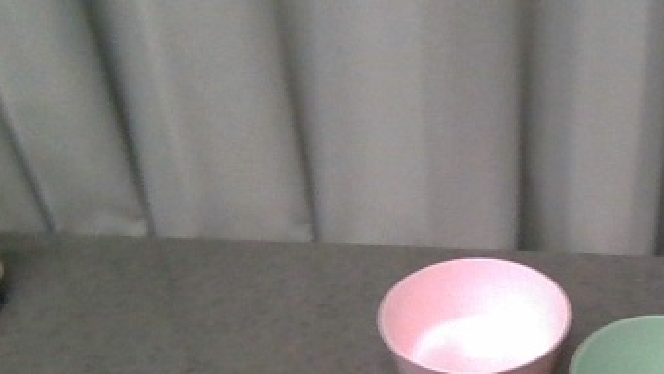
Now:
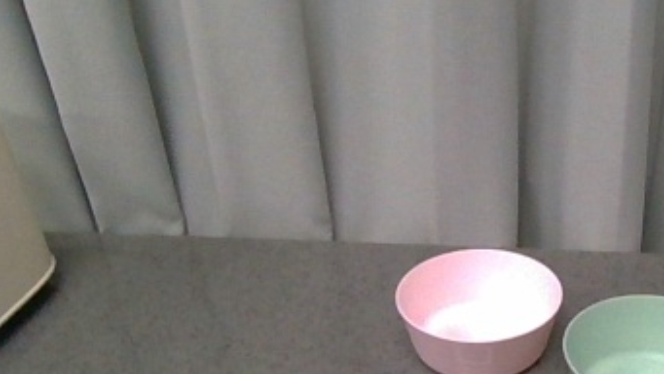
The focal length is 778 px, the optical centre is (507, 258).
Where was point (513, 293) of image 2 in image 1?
[513, 311]
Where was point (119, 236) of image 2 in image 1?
[76, 237]
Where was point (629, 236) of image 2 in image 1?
[642, 237]
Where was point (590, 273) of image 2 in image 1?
[599, 281]
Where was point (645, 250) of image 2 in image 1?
[660, 252]
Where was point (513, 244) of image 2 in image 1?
[513, 245]
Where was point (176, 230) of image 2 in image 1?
[139, 230]
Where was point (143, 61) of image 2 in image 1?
[94, 43]
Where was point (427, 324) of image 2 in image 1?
[415, 350]
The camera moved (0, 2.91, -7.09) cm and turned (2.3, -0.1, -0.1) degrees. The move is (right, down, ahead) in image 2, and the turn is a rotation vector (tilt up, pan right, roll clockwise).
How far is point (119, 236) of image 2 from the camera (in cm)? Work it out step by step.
Same point in image 1: (76, 237)
Lens distortion: small
With the camera's turn undone = (76, 237) rotated by (-2.3, 0.1, 0.1) degrees = (78, 267)
Shift in x = 78 - 119 = -41 px
Pixels from centre = 78 - 507 = -429 px
Depth = (focal length * move right - pixels from centre * move ahead) / shift = (778 * 0 - (-429) * (-7.09)) / (-41) = (0 - 3041.61) / (-41) = -3041.61 / (-41) = 74.2 cm
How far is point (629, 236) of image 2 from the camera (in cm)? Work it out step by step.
Same point in image 1: (642, 237)
Lens distortion: small
With the camera's turn undone = (642, 237) rotated by (-2.3, 0.1, 0.1) degrees = (643, 268)
Shift in y = 268 - 236 = 32 px
Pixels from centre = 268 - 258 = 10 px
Depth = (focal length * move down - pixels from centre * move ahead) / shift = (778 * 2.91 - 10 * (-7.09)) / 32 = (2263.98 - (-70.9)) / 32 = 2334.88 / 32 = 73.0 cm
